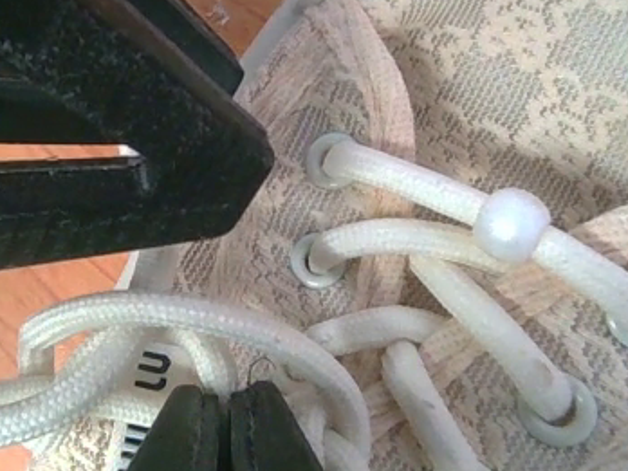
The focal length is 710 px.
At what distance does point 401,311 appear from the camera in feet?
0.34

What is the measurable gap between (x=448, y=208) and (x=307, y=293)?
0.98 inches

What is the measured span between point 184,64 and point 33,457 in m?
0.07

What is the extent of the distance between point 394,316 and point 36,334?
5.0 cm

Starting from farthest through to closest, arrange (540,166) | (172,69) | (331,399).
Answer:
(540,166), (331,399), (172,69)

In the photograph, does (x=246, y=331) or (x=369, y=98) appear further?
(x=369, y=98)

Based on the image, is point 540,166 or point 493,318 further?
point 540,166

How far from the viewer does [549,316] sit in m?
0.10

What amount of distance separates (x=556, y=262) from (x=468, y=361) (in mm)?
18

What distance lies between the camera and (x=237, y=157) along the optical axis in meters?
0.08

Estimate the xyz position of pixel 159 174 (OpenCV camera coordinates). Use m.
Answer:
(-0.017, -0.007, 0.078)

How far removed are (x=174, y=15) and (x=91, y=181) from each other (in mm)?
29

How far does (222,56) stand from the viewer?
0.10 meters

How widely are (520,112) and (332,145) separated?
32 mm

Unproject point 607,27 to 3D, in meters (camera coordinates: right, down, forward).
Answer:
(0.044, -0.031, 0.110)

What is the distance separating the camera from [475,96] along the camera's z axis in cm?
12.0

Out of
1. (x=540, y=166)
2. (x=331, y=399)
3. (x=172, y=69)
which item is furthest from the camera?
(x=540, y=166)

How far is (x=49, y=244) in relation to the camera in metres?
0.08

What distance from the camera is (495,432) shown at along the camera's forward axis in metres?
0.10

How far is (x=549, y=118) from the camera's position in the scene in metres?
0.12

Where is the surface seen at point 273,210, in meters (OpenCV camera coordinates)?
(-0.006, -0.004, 0.111)

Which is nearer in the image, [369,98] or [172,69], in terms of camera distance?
[172,69]

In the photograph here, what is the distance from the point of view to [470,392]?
0.322 feet
